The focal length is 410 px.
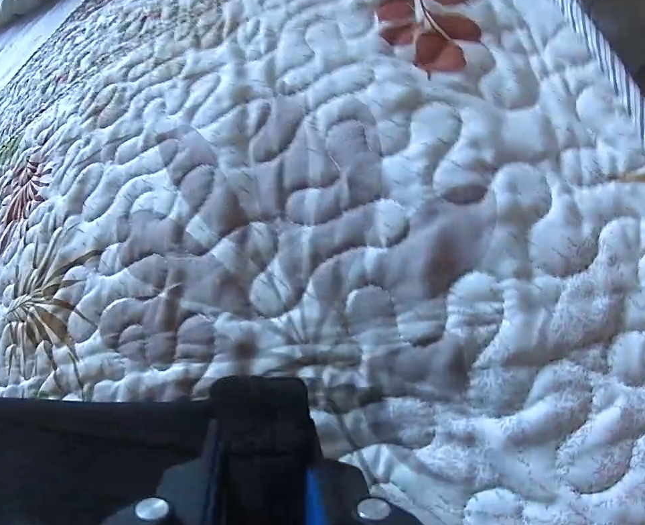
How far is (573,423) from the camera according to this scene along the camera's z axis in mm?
86

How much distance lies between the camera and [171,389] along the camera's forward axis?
13.0cm

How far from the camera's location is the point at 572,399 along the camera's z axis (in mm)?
88

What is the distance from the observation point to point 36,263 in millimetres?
185

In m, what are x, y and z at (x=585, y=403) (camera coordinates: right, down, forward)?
(0.070, 0.032, 0.086)

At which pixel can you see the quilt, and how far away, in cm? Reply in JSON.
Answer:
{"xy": [394, 196], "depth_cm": 12.3}

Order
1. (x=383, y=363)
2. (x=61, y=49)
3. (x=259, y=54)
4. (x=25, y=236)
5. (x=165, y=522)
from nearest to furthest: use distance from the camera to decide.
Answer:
(x=165, y=522), (x=383, y=363), (x=259, y=54), (x=25, y=236), (x=61, y=49)

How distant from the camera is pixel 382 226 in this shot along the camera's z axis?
0.12 meters

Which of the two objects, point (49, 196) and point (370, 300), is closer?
point (370, 300)

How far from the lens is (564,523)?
0.08 meters

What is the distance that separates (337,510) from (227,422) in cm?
4.4

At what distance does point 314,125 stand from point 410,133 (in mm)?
35

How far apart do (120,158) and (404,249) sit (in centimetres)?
14.4

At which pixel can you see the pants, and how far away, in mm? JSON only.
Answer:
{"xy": [26, 464], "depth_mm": 135}

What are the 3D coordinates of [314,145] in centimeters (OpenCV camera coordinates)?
(-0.2, -4.1, 14.0)

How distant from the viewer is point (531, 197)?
107 mm

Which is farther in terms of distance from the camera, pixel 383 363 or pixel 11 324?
pixel 11 324

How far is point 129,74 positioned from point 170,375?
0.592 feet

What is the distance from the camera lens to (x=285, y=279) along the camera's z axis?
128mm
